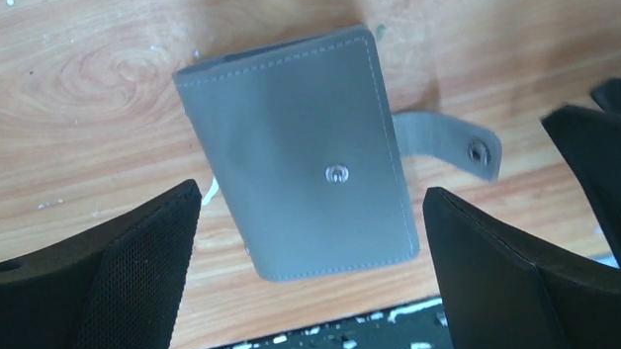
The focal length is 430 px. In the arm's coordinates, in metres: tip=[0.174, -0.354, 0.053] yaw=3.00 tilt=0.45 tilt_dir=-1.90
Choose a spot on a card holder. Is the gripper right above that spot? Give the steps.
Card holder: at (298, 158)
Spot straight below the gripper: (308, 168)
Gap right in the image ~ -0.004 m
Gap up in the image ~ 0.005 m
Image right, in the arm's axes = (cos(yaw), sin(yaw)) = (cos(3.00), sin(3.00)) = (-0.990, 0.141)
Image up, in the arm's axes = (-sin(yaw), cos(yaw)) = (-0.141, -0.990)
Move = gap right * image right + gap up * image up = -0.004 * (-0.990, 0.141) + 0.005 * (-0.141, -0.990) = (0.003, -0.006) m
New position = tip + move = (0.174, -0.354) + (0.003, -0.006) = (0.177, -0.360) m
Length of the move = sqrt(0.003**2 + (-0.006)**2) = 0.007 m
Lined up (within 0.02 m)? 0.007 < 0.02, so yes
